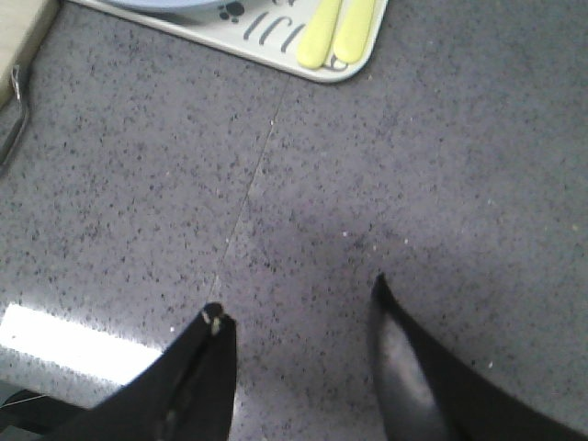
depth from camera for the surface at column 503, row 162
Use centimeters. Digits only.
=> 33.2
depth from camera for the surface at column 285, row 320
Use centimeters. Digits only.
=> 29.1
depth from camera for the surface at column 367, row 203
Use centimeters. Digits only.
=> 31.5
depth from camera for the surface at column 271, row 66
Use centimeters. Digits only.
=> 33.2
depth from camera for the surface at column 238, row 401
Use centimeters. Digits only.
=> 27.7
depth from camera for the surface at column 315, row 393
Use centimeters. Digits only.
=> 28.1
